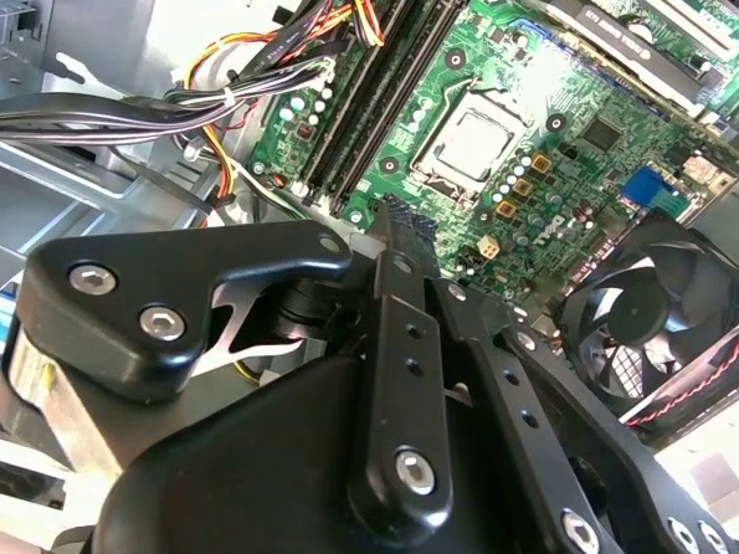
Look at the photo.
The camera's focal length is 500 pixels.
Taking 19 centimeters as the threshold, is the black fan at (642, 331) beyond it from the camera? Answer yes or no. Yes.
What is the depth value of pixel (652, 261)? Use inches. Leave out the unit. 10.6
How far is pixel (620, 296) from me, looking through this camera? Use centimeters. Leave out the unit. 27.2
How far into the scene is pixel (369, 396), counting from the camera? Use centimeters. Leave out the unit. 7.4
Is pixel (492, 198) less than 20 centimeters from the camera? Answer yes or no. No.
